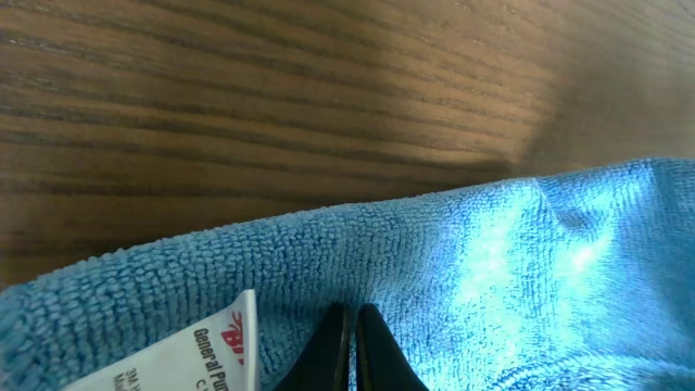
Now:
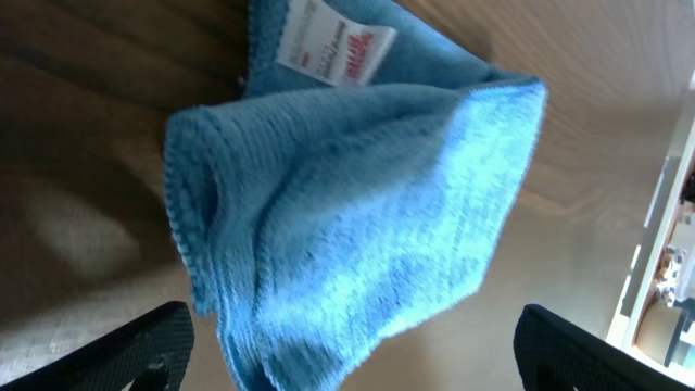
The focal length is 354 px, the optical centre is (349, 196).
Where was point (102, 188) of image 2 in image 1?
out of view
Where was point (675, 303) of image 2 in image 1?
out of view
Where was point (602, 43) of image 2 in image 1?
[672, 55]
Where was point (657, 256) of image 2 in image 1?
out of view
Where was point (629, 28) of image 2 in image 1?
out of view
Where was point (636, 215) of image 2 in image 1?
out of view
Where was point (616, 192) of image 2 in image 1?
out of view
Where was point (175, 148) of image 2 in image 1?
moved
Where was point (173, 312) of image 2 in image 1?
on the gripper
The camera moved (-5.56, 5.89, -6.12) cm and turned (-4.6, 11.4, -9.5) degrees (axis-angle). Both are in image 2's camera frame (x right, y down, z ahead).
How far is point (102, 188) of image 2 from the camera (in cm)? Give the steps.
Same point in image 1: out of view, so can't triangulate
Estimated depth ≈ 9.3 cm
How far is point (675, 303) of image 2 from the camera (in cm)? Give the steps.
Same point in image 1: out of view, so can't triangulate
Estimated depth ≈ 100.6 cm
